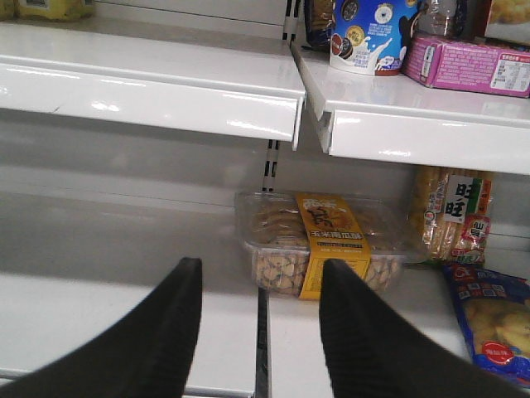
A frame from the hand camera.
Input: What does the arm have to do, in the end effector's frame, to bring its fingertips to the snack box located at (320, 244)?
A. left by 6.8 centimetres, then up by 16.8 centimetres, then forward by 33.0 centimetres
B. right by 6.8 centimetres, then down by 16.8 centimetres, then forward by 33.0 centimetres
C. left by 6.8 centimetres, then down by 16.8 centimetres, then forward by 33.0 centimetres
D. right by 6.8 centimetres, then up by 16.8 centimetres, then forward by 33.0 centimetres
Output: B
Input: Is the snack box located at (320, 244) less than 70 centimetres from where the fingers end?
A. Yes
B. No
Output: A
